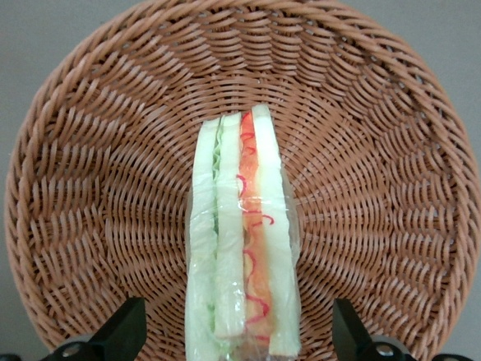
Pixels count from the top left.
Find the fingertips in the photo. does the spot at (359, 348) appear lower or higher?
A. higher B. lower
B
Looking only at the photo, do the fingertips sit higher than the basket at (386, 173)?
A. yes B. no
B
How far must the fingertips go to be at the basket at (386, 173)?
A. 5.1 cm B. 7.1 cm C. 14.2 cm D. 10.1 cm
C
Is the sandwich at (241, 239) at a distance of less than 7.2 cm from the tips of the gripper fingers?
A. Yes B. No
A
